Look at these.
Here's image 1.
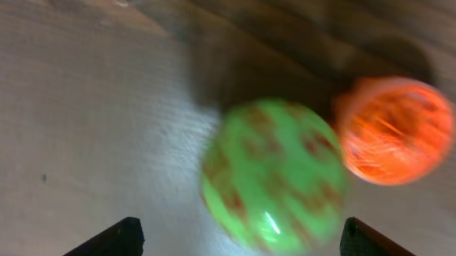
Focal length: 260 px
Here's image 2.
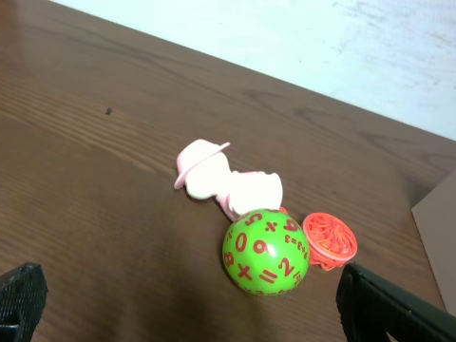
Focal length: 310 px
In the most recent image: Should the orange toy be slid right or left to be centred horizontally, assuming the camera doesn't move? left
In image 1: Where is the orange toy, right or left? right
